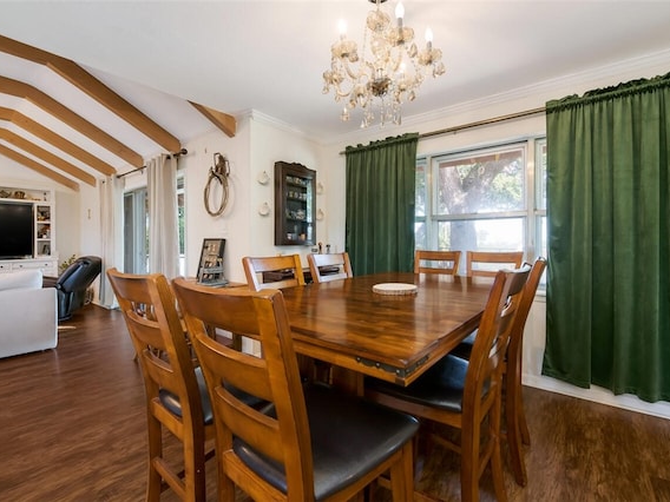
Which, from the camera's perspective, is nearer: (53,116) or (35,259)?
(53,116)

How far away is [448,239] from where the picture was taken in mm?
3135

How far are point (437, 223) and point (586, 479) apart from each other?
2.21 m

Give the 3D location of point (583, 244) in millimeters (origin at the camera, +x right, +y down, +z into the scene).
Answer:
(1769, -47, 2195)

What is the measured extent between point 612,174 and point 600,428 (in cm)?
165

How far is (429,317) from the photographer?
112 centimetres

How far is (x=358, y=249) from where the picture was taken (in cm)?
351

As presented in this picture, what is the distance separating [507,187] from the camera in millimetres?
2764

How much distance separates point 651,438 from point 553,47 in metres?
2.46

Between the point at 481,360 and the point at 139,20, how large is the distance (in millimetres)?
2470

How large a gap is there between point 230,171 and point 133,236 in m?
3.38

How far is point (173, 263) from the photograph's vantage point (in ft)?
13.6

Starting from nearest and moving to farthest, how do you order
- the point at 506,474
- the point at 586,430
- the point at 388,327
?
the point at 388,327 → the point at 506,474 → the point at 586,430

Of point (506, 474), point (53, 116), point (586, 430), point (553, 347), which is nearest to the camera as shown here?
point (506, 474)

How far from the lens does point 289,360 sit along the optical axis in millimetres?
652

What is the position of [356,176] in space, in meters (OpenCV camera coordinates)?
(0.25, -0.83, 3.52)

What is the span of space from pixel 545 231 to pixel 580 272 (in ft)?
1.55

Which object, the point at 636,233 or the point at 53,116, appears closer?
the point at 636,233

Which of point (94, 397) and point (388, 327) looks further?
point (94, 397)

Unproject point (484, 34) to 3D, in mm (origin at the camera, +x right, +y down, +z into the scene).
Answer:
(921, -1331, 1924)

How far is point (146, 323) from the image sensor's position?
1.05 metres

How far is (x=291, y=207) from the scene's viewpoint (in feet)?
11.6

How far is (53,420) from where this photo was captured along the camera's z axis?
6.84 feet
